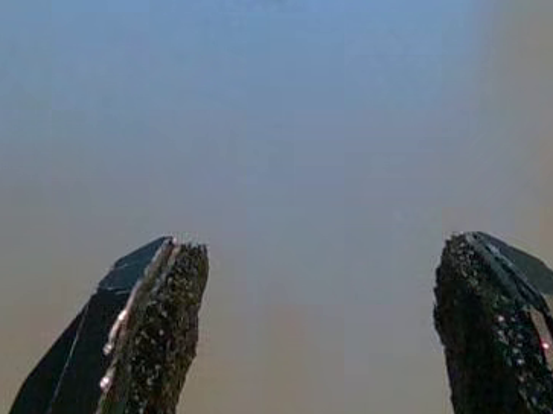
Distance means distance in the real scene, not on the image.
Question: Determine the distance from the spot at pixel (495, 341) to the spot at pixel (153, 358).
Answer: 4.7 centimetres

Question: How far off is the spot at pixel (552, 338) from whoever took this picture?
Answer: 7.8 centimetres

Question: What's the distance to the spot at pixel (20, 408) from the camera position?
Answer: 7.5 centimetres

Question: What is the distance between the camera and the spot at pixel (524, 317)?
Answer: 8.3 centimetres

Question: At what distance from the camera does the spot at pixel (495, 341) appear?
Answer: 8.5 centimetres

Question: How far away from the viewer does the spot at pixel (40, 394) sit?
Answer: 7.5 centimetres

